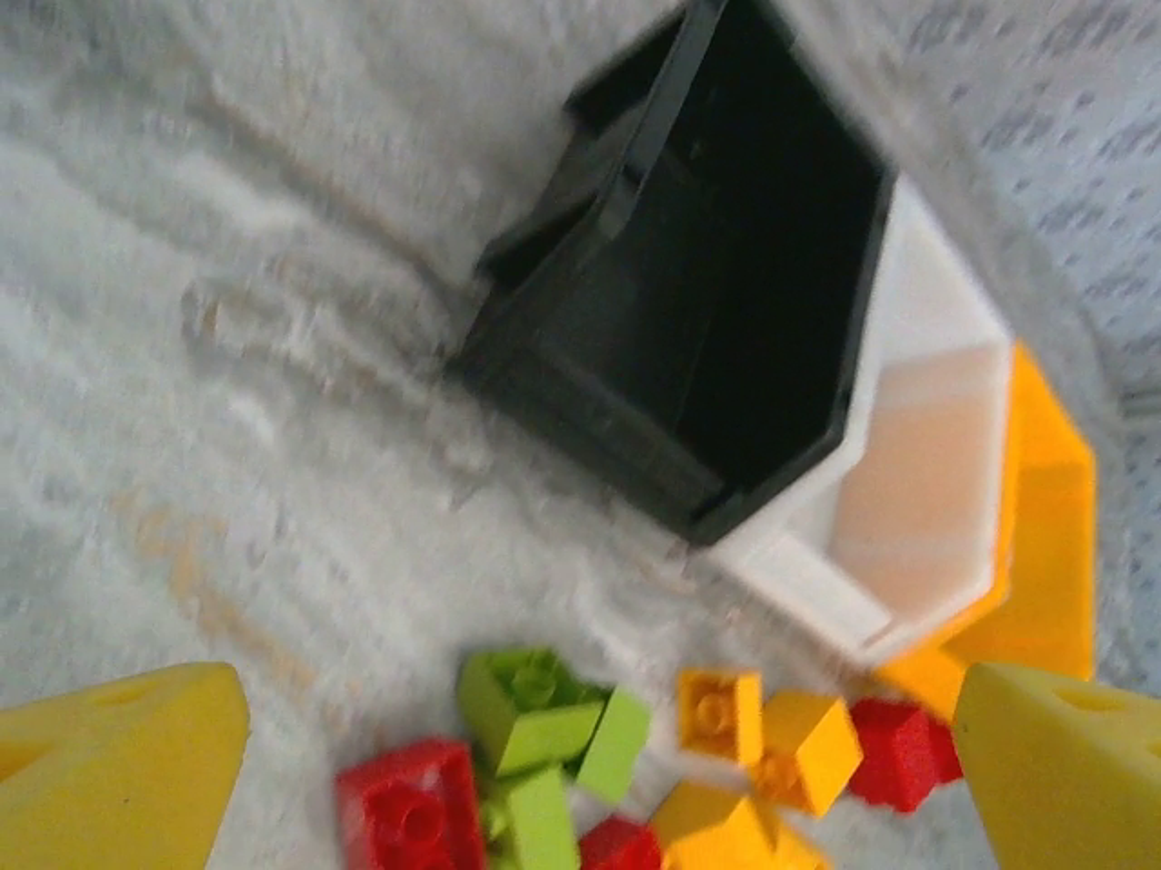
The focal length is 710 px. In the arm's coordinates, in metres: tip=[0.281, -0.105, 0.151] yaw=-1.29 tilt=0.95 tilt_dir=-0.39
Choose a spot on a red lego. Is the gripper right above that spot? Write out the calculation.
Red lego: at (409, 816)
Where the gripper would land: (275, 655)
Gap right in the image: about 0.035 m
Gap up in the image: about -0.043 m
Image right, in the arm's axes = (cos(yaw), sin(yaw)) = (cos(-1.29), sin(-1.29)) = (0.277, -0.961)
Image up, in the arm's axes = (-sin(yaw), cos(yaw)) = (0.961, 0.277)
Move = gap right * image right + gap up * image up = 0.035 * (0.277, -0.961) + (-0.043) * (0.961, 0.277) = (-0.032, -0.046) m
New position = tip + move = (0.281, -0.105) + (-0.032, -0.046) = (0.249, -0.151) m
Distance to move = sqrt((-0.032)^2 + (-0.046)^2) = 0.056 m
Lined up (within 0.02 m)? 0.056 >= 0.02, so no
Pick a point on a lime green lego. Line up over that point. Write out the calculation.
Lime green lego: at (530, 715)
Where the gripper would land: (275, 655)
Gap right in the image: about 0.063 m
Gap up in the image: about -0.017 m
Image right, in the arm's axes = (cos(yaw), sin(yaw)) = (cos(-1.29), sin(-1.29)) = (0.277, -0.961)
Image up, in the arm's axes = (-sin(yaw), cos(yaw)) = (0.961, 0.277)
Move = gap right * image right + gap up * image up = 0.063 * (0.277, -0.961) + (-0.017) * (0.961, 0.277) = (0.001, -0.065) m
New position = tip + move = (0.281, -0.105) + (0.001, -0.065) = (0.282, -0.170) m
Distance to move = sqrt(0.001^2 + (-0.065)^2) = 0.065 m
Already lined up (within 0.02 m)? 0.065 >= 0.02, so no
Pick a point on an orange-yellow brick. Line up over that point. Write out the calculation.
Orange-yellow brick: at (719, 702)
Where the gripper would land: (275, 655)
Gap right in the image: about 0.160 m
Gap up in the image: about -0.022 m
Image right, in the arm's axes = (cos(yaw), sin(yaw)) = (cos(-1.29), sin(-1.29)) = (0.277, -0.961)
Image up, in the arm's axes = (-sin(yaw), cos(yaw)) = (0.961, 0.277)
Move = gap right * image right + gap up * image up = 0.160 * (0.277, -0.961) + (-0.022) * (0.961, 0.277) = (0.023, -0.160) m
New position = tip + move = (0.281, -0.105) + (0.023, -0.160) = (0.304, -0.265) m
Distance to move = sqrt(0.023^2 + (-0.160)^2) = 0.162 m
Already lined up (within 0.02 m)? 0.162 >= 0.02, so no
